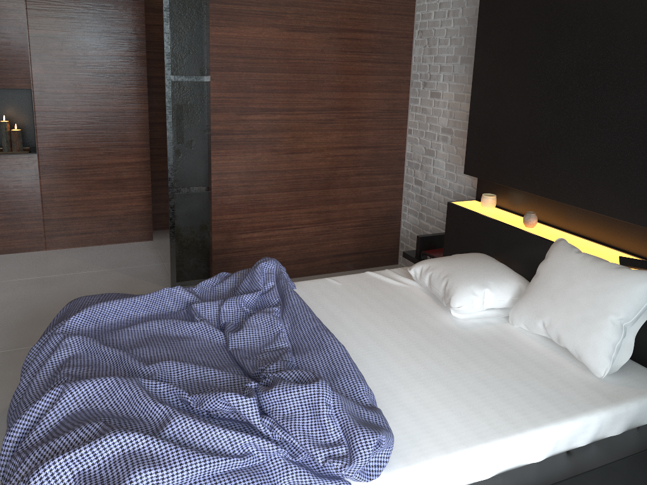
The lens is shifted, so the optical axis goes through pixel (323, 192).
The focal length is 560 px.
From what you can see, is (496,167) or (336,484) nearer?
(336,484)

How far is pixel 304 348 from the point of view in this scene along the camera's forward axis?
2006 mm

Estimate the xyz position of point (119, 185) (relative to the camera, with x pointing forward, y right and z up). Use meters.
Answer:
(4.68, -1.71, 0.06)

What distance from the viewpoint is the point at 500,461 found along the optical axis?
1.72 metres

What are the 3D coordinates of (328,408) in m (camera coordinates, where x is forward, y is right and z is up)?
(1.55, 0.01, -0.60)

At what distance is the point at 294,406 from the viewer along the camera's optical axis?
1587 millimetres

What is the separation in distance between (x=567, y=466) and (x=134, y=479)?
1.33 metres

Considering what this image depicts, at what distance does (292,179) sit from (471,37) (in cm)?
152

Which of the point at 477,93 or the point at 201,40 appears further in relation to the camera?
the point at 201,40

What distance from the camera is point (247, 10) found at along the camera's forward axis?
3.58 m

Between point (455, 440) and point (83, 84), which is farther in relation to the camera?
point (83, 84)

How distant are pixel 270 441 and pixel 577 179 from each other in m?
1.88

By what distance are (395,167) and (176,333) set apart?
2518mm

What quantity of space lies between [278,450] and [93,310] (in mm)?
1072

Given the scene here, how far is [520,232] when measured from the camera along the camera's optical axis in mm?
2847

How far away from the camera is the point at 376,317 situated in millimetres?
2548

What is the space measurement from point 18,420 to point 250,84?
2.54 meters

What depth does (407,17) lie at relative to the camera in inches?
160

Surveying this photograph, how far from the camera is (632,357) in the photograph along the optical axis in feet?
7.56

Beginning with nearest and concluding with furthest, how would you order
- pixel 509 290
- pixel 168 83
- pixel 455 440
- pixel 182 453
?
pixel 182 453 < pixel 455 440 < pixel 509 290 < pixel 168 83

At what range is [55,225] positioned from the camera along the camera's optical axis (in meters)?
4.54

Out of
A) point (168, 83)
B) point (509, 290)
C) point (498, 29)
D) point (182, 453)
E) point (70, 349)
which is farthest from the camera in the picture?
point (168, 83)

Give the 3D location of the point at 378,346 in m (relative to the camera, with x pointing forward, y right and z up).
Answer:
(2.29, 0.23, -0.63)
